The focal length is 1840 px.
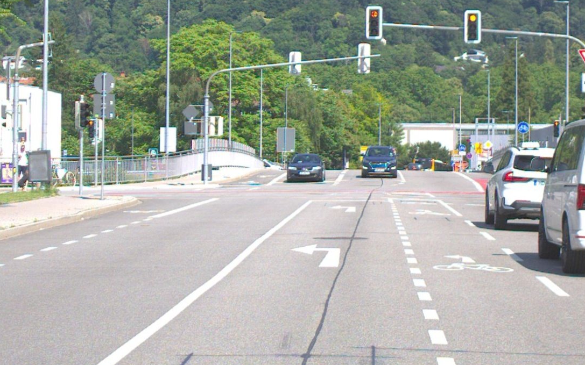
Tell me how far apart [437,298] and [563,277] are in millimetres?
4429

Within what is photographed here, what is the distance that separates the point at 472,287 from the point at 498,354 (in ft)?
22.0

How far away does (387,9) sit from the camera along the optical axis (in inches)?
2328

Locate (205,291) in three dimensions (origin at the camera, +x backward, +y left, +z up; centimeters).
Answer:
(-1917, 90, -112)

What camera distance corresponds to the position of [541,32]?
59077 mm

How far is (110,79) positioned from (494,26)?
14231 millimetres

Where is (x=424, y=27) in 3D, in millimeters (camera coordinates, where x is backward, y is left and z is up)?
(-59730, -4270, 4973)

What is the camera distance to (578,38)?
58.7 meters

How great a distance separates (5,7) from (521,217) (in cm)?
1166

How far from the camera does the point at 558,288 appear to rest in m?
20.5

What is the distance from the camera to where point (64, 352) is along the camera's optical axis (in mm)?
13468

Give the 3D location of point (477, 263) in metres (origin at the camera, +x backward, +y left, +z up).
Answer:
(-24.38, -2.43, -1.06)

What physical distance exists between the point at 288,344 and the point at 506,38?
45.6m

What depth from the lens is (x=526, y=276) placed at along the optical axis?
22363mm

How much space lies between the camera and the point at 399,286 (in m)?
20.0

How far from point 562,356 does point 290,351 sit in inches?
79.4

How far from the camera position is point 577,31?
59.0 meters

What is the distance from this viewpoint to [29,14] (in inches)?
1518
